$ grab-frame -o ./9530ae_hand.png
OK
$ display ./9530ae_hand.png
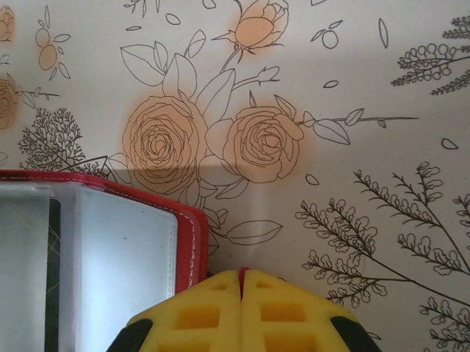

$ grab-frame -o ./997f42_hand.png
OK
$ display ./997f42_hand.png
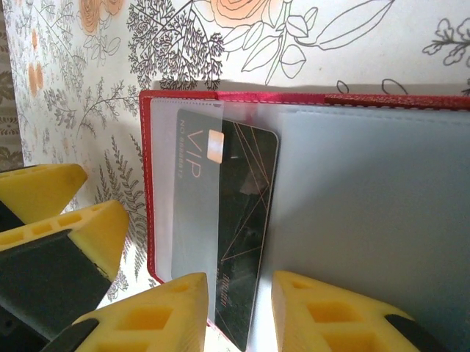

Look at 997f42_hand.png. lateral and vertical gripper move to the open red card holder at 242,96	Right: 0 inches, up: 2 inches
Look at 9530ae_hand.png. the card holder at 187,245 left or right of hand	Left
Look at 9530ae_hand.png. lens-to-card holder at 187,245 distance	4 inches
